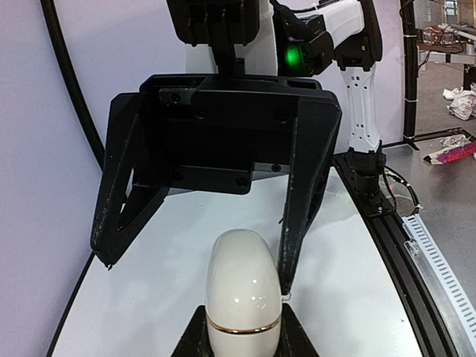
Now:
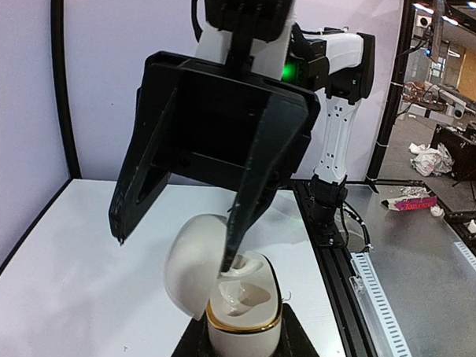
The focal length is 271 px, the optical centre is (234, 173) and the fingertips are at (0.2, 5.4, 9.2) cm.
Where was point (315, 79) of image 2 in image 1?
[322, 57]
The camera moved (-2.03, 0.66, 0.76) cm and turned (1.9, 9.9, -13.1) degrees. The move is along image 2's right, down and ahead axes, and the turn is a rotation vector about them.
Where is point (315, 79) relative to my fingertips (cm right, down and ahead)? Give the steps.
Same point in image 1: (322, 57)
Lens distortion: too large to triangulate
Estimated depth: about 25.3 cm
Right of the camera: about 8.2 cm
Down from the camera: about -9.4 cm
Offset = (right, down, depth) - fingertips = (8.2, -9.4, 25.3) - (0.2, 5.4, 9.2) = (8.0, -14.8, 16.1) cm
Between the fingers? no
